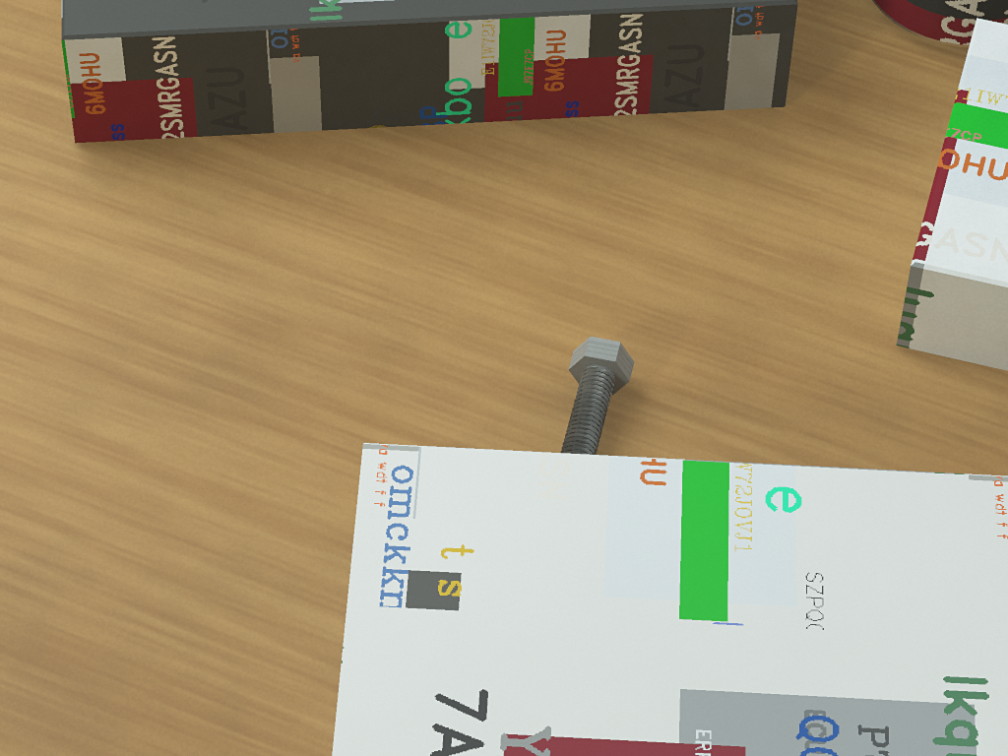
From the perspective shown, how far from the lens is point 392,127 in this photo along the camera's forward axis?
2.591 ft

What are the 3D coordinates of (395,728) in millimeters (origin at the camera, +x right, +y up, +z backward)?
(-22, -71, -649)

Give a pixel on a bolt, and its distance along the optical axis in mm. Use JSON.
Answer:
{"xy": [595, 391], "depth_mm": 728}

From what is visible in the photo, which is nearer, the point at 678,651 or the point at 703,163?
the point at 678,651

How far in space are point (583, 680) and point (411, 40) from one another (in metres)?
0.184

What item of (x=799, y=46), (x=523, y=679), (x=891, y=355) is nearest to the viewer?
(x=523, y=679)

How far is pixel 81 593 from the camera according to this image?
70.3cm

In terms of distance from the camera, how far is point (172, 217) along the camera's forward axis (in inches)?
30.33

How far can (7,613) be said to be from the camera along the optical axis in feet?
2.293

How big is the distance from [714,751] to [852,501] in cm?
7.1

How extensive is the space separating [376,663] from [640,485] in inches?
2.85

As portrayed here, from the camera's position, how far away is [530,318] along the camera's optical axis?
29.64 inches

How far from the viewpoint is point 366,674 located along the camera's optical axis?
2.154 feet

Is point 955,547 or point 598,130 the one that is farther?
point 598,130

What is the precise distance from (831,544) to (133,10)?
217mm

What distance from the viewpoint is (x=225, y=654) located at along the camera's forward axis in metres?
0.693

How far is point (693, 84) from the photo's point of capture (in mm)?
786

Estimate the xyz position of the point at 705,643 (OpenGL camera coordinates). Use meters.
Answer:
(0.042, -0.055, -0.663)
